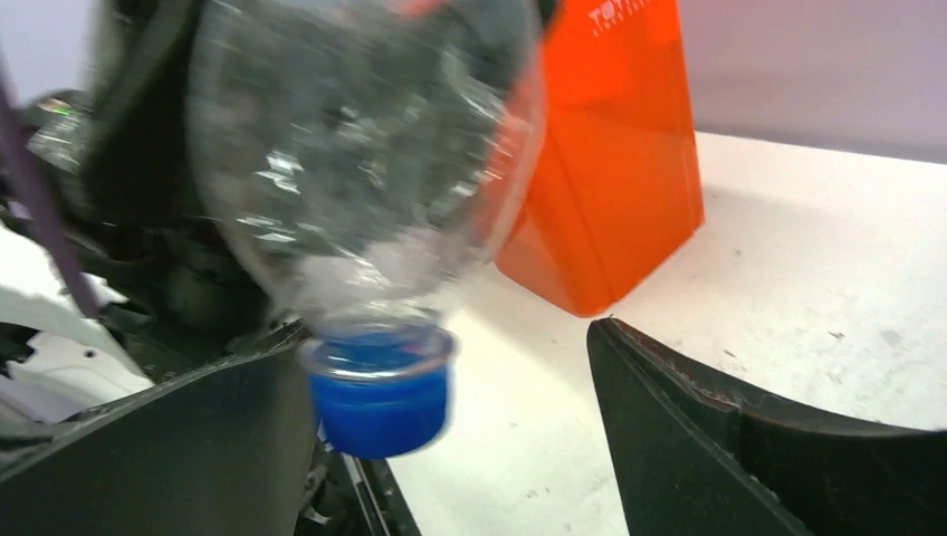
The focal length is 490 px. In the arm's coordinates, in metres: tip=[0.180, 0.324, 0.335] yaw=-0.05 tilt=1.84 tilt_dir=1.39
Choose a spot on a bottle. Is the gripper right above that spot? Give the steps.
Bottle: pixel (366, 112)
Spot straight below the gripper: below the image
Error right in the image: about 0.021 m
Error up in the image: about -0.044 m (measured in the arm's xy plane; from this camera angle, the point appears above the landing spot)
Image right, in the arm's axes = (cos(yaw), sin(yaw)) = (cos(-0.05), sin(-0.05)) = (0.999, -0.050)
Image up, in the arm's axes = (-sin(yaw), cos(yaw)) = (0.050, 0.999)
Move = error right * image right + error up * image up = 0.021 * (0.999, -0.050) + (-0.044) * (0.050, 0.999) = (0.019, -0.045) m
Goal = tip + move = (0.180, 0.324) + (0.019, -0.045) = (0.199, 0.279) m
Length of the move = sqrt(0.019^2 + (-0.045)^2) = 0.049 m
Lined up (within 0.02 m)? 0.049 >= 0.02, so no
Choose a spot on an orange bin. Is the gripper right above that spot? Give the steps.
Orange bin: pixel (613, 209)
Spot straight below the gripper: below the image
Error right in the image: about 0.090 m
Error up in the image: about 0.371 m
Image right, in the arm's axes = (cos(yaw), sin(yaw)) = (cos(-0.05), sin(-0.05)) = (0.999, -0.050)
Image up, in the arm's axes = (-sin(yaw), cos(yaw)) = (0.050, 0.999)
Move = error right * image right + error up * image up = 0.090 * (0.999, -0.050) + 0.371 * (0.050, 0.999) = (0.108, 0.366) m
Goal = tip + move = (0.180, 0.324) + (0.108, 0.366) = (0.288, 0.690) m
Length of the move = sqrt(0.108^2 + 0.366^2) = 0.382 m
Lined up (within 0.02 m)? 0.382 >= 0.02, so no
